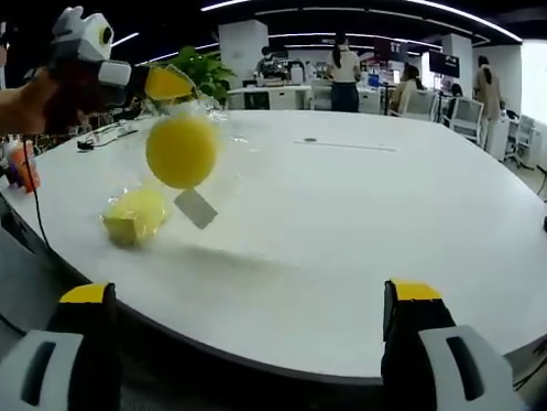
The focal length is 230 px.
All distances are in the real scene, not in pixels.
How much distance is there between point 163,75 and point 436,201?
0.45 meters

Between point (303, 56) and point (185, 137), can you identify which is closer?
point (185, 137)

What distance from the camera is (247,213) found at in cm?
34.4

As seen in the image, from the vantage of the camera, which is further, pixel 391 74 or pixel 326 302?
pixel 391 74

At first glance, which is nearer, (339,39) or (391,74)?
(339,39)

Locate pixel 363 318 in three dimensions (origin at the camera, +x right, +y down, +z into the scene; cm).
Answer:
(8.5, 10.6, 18.6)

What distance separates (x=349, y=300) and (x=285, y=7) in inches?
224.16

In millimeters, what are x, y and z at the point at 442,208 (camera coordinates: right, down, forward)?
(292, 14, 320)

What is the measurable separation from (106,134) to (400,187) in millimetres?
1389

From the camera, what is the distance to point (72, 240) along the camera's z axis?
27.0cm

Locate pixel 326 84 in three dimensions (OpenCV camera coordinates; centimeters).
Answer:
(76.3, -163.6, 281.7)

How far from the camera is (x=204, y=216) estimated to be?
253mm

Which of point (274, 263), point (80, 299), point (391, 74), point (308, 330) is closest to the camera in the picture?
point (80, 299)

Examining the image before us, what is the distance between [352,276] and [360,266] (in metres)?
0.02

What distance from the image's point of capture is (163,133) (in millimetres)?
204

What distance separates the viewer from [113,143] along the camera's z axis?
817 mm

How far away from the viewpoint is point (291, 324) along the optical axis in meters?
0.19

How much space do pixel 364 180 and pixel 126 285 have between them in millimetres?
425

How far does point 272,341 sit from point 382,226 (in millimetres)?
214

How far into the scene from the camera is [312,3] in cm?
351.3

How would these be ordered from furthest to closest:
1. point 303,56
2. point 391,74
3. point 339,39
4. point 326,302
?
point 303,56 → point 391,74 → point 339,39 → point 326,302

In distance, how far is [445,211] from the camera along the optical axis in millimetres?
315

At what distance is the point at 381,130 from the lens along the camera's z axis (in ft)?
2.48
